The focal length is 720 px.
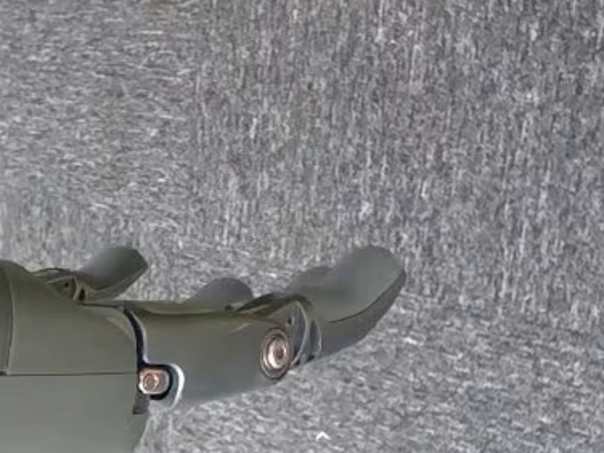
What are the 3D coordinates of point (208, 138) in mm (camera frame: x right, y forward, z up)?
(-67, 500, 62)

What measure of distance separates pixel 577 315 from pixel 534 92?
5.02 inches

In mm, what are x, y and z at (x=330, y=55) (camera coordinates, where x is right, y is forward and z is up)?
(17, 459, 109)

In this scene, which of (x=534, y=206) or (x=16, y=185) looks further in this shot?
(x=16, y=185)

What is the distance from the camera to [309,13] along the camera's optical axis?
461 millimetres

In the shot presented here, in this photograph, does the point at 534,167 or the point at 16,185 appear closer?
the point at 534,167

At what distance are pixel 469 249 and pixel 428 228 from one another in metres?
0.027

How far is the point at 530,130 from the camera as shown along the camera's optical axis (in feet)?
1.388

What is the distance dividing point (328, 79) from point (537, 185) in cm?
14.0

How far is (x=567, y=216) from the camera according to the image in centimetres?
42.1

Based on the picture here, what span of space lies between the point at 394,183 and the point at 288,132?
78 mm

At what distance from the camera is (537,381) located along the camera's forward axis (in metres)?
0.437

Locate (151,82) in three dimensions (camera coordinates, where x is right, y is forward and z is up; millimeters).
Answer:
(-111, 517, 106)

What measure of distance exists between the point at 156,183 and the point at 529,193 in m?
0.256

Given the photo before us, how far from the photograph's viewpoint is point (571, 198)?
1.378 ft

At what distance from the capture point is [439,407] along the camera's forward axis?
0.460 m

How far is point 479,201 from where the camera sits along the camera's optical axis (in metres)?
0.436

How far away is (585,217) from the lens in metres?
0.419

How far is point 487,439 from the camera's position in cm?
45.1

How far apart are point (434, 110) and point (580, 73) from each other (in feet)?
0.262
